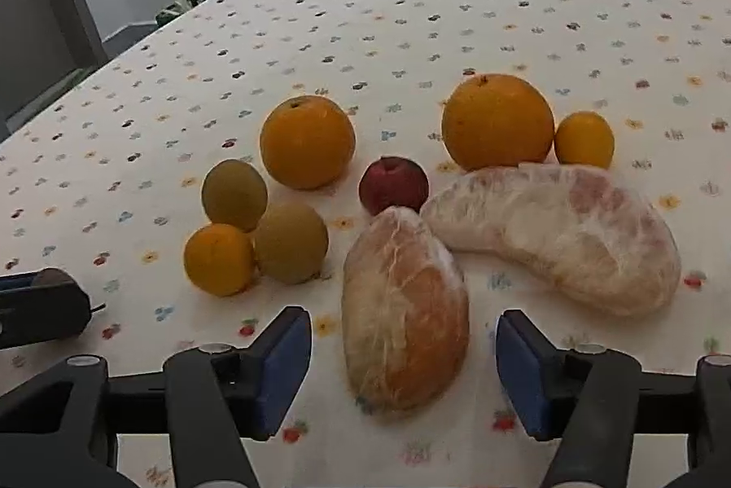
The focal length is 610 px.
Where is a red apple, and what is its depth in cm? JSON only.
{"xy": [394, 180], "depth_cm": 21.9}
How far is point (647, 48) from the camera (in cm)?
29.8
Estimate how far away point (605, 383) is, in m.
0.08
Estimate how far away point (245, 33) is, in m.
0.42
